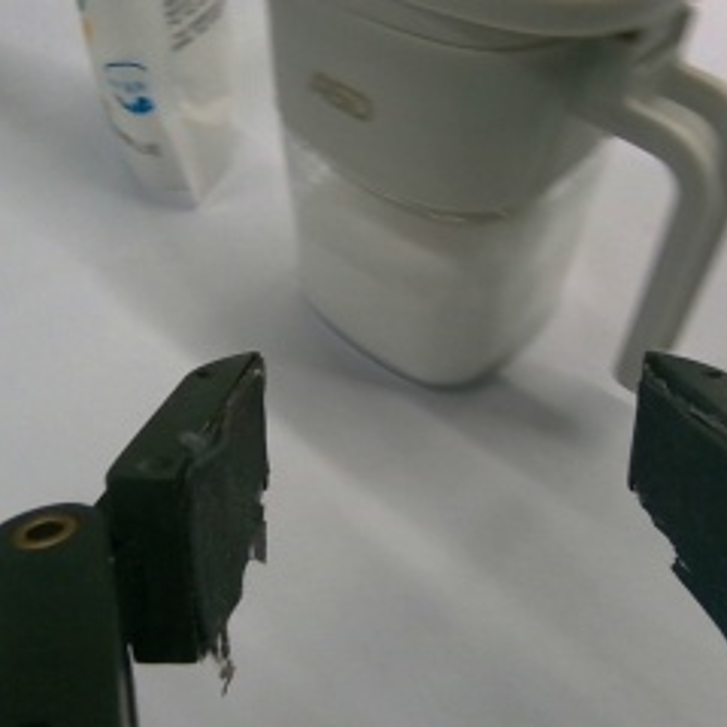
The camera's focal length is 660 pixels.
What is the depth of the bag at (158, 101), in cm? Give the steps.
Actual size ≈ 4.3 cm
Opposite edges: (100, 104), (230, 98)
Apparent size = √((230 − 100)² + (104 − 98)²) = 130 px
Distance from the camera = focal length × actual size / apparent size = 660 × 4.3 / 130 = 21.8 cm
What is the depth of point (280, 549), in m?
0.164
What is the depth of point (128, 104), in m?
0.210
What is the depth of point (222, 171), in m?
0.248
